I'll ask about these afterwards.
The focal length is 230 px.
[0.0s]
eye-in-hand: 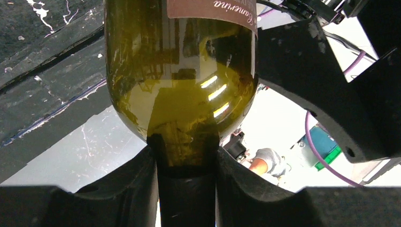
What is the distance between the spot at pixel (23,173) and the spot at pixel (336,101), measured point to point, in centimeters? 42.2
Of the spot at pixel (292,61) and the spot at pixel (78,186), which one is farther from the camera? spot at pixel (78,186)
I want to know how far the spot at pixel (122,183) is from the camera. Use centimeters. 7.6
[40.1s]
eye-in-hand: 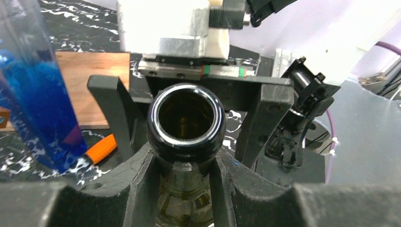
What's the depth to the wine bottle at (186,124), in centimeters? 11.0
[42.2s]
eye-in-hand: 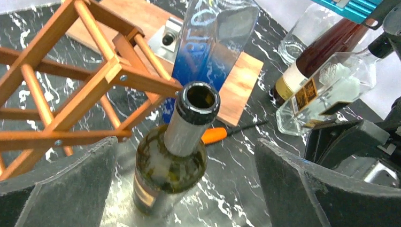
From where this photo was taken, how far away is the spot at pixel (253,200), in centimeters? 42.8
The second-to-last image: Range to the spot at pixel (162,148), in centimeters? 8.4
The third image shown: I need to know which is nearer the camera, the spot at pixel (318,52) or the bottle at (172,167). bottle at (172,167)
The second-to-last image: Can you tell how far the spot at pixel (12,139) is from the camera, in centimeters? 37.0
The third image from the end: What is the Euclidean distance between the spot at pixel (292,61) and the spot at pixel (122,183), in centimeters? 12.9
